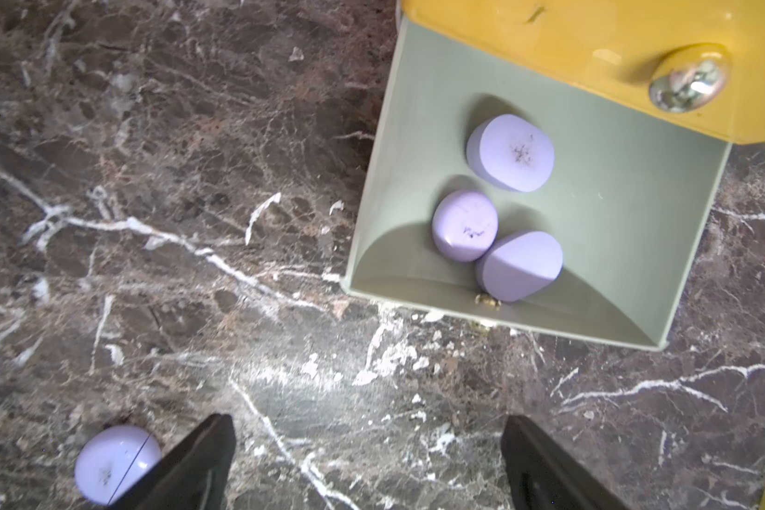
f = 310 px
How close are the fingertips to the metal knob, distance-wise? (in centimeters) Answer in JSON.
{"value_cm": 16.6}
